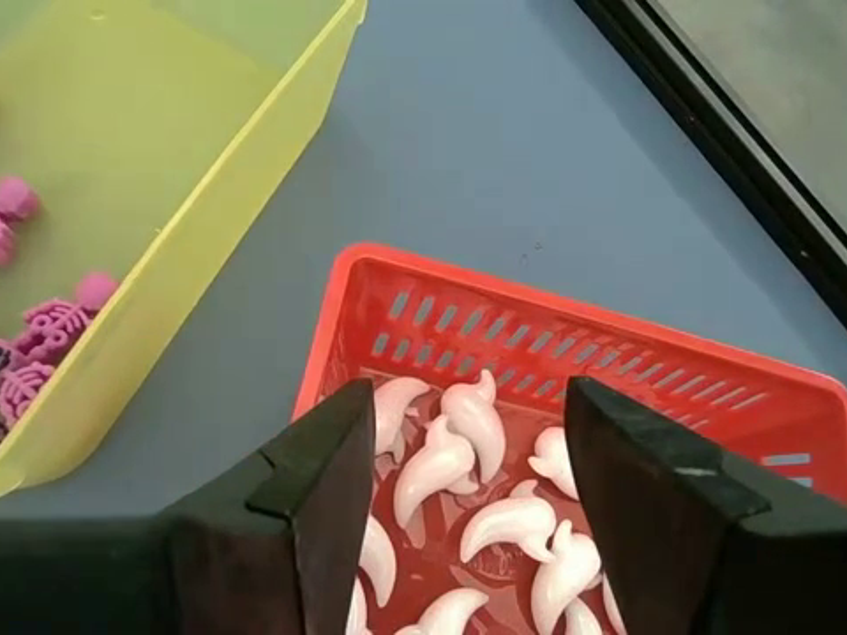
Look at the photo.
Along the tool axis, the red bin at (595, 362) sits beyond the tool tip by 2.3in.
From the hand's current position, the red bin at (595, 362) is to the right.
